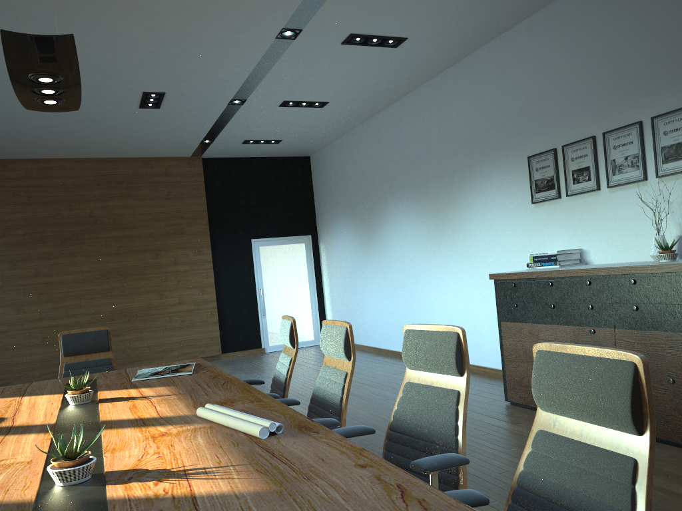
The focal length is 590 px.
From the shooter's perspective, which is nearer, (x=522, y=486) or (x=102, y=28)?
(x=522, y=486)

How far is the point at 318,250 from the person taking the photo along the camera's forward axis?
38.2ft

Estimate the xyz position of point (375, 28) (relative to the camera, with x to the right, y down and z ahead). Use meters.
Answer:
(0.34, -2.48, 5.75)

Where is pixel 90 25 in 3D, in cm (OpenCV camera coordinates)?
(-216, -222, 509)

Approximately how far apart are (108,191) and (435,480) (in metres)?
9.29

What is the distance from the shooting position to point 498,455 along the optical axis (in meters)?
4.13

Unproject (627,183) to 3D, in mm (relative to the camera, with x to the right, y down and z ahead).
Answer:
(2394, -831, 4926)

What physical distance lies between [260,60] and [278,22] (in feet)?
3.05

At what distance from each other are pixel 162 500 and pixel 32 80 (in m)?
2.42

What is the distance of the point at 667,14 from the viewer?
177 inches

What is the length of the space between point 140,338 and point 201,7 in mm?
6589

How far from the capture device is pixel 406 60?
6730mm

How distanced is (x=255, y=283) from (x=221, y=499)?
961 cm

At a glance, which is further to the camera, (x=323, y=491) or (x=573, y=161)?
(x=573, y=161)

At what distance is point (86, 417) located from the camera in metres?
2.91

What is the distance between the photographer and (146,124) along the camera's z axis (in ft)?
27.2

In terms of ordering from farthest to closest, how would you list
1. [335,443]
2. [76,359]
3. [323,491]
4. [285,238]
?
[285,238] > [76,359] > [335,443] > [323,491]

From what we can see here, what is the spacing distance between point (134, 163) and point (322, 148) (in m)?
3.33

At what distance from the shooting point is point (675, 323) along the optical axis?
12.7 feet

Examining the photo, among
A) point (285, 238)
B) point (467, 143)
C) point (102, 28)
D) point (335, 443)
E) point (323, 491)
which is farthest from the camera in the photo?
point (285, 238)

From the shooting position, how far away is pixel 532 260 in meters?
5.65

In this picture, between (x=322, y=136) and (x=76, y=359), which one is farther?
(x=322, y=136)

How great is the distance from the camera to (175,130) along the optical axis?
8.75 meters
